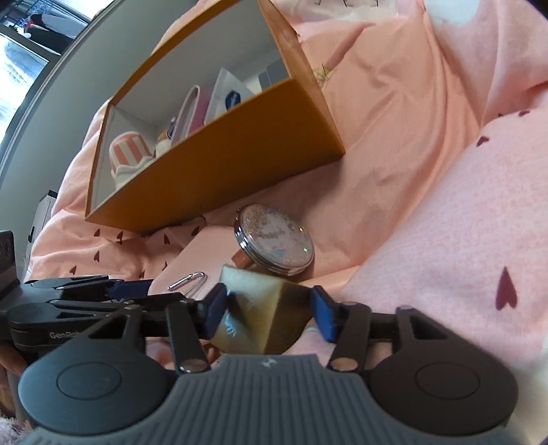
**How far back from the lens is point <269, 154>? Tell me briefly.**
Looks like 211 millimeters.

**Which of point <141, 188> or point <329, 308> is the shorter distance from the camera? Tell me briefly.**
Going with point <329, 308>.

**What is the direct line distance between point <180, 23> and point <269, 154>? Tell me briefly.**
roughly 823 millimeters

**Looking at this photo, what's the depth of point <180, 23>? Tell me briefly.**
622 millimeters, roughly.

